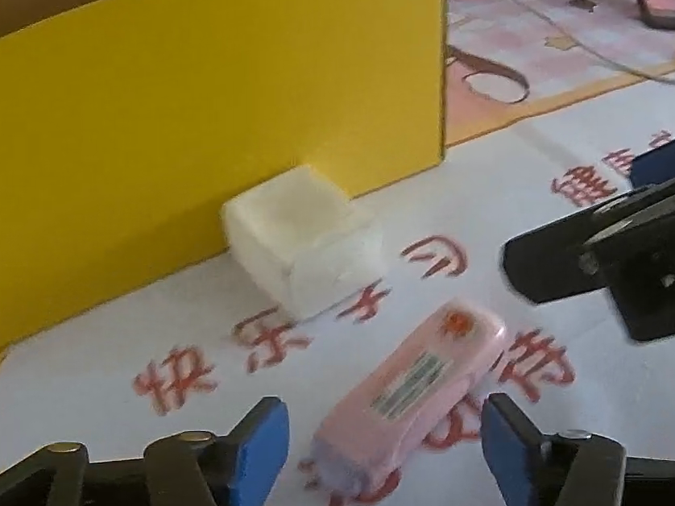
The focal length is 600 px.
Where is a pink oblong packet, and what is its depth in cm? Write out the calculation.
Location: (412, 393)
Endpoints: (321, 485), (487, 311)
Span in pixels = √((487 − 321)² + (485 − 311)²) = 240 px
Physical span ≈ 7.5 cm
Depth = focal length × physical span / span in pixels = 600 × 7.5 / 240 = 18.8 cm
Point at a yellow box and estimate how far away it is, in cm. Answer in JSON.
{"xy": [147, 127], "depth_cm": 19.4}
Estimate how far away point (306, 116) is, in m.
0.230
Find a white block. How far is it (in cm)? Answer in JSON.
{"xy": [300, 240], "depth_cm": 20.8}
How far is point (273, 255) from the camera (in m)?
0.204
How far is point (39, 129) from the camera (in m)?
0.172
